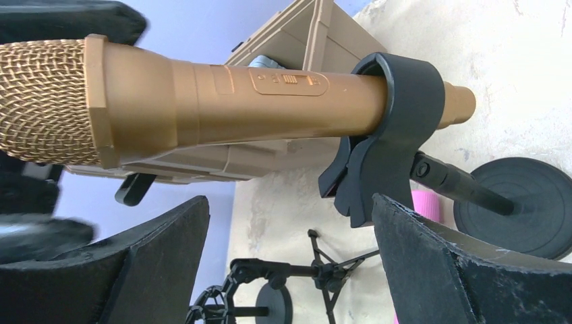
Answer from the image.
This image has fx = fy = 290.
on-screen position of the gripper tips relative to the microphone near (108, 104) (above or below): Below.
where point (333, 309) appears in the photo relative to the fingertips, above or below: Below.
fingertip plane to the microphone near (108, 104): 1.6 cm.
